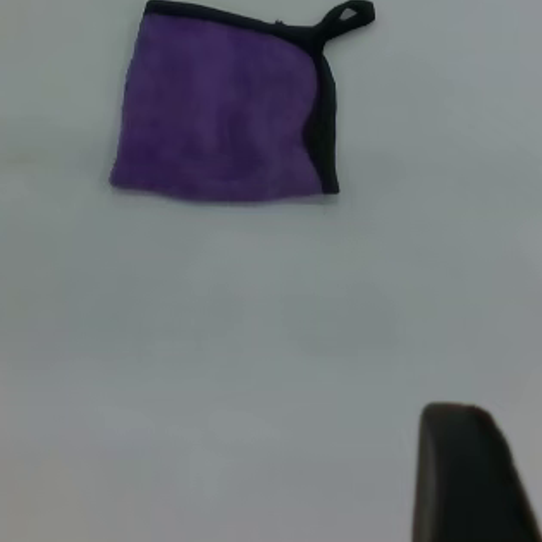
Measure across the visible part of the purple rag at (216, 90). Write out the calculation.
Physical span ≈ 11.5 cm
Endpoints: (127, 76), (334, 109)
Span in the image = √((334 - 127)² + (109 - 76)²) = 210 px
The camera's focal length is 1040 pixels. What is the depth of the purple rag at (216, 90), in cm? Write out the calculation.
Distance = focal length × physical span / span in the image = 1040 × 11.5 / 210 = 57.0 cm
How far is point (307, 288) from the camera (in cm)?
51.5
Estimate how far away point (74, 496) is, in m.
0.47
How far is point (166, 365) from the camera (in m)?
0.50
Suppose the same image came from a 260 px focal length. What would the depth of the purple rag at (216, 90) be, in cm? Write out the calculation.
Distance = focal length × physical span / span in the image = 260 × 11.5 / 210 = 14.2 cm
